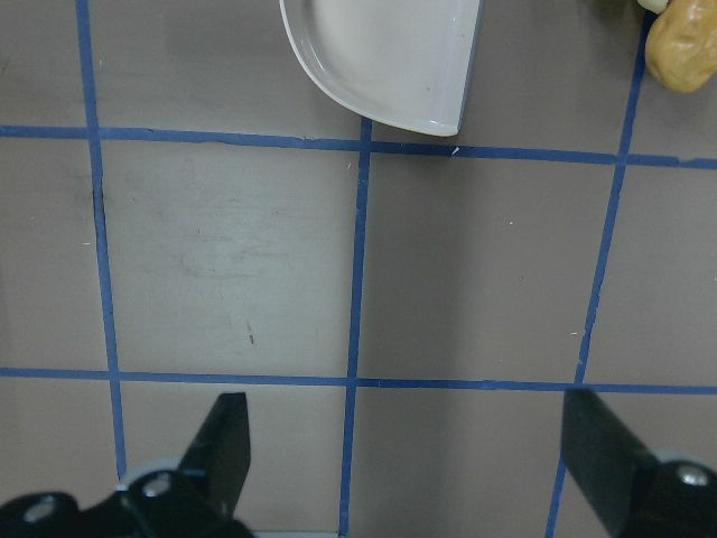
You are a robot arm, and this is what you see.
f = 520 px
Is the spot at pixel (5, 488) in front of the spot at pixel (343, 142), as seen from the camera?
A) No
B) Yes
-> A) No
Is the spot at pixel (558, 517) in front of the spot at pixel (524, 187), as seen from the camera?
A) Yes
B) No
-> B) No
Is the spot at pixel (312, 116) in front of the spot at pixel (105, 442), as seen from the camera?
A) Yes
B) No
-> A) Yes
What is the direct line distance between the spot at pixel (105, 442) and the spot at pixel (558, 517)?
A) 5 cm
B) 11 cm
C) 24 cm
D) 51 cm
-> D) 51 cm
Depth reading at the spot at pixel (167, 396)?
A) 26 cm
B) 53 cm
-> B) 53 cm
